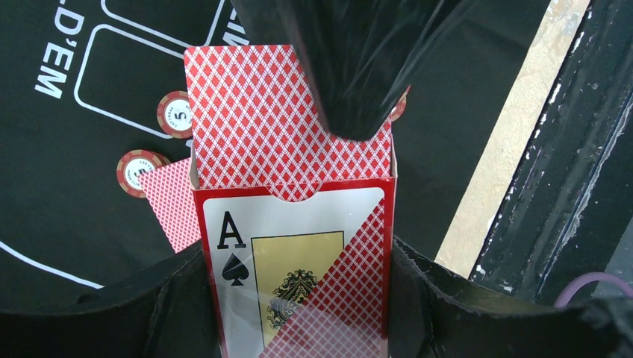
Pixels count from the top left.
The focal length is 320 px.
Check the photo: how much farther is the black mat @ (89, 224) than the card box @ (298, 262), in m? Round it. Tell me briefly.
Estimated 0.18 m.
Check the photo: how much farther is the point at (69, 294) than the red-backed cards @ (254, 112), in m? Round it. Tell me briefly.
Estimated 0.19 m.
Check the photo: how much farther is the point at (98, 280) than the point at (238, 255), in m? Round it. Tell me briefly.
Estimated 0.18 m.
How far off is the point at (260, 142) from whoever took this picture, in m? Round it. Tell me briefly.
Somewhere near 0.10 m.
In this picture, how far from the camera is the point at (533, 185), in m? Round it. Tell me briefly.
0.28 m from the camera.
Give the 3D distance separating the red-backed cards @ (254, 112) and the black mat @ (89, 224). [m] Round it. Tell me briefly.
approx 0.27 m
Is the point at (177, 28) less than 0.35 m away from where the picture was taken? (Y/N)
Y
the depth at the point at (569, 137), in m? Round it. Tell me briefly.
Its depth is about 0.28 m.
